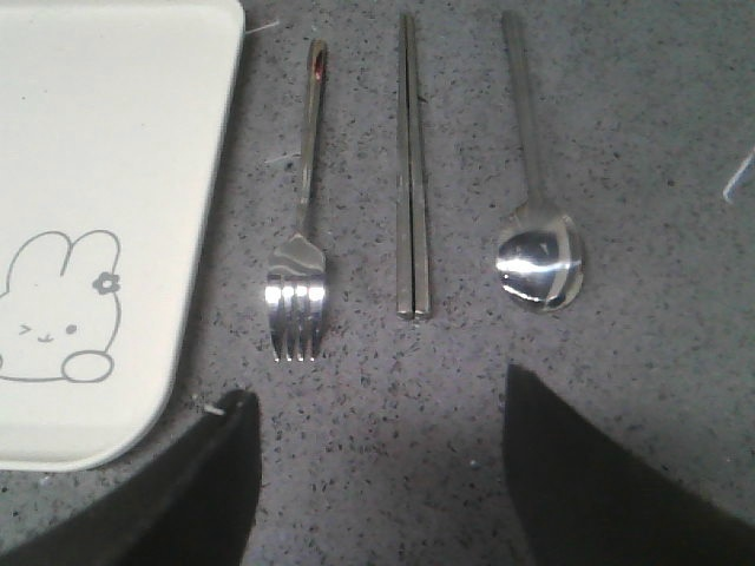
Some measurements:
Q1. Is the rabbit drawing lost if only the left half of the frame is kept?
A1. no

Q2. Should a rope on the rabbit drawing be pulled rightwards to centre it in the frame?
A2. yes

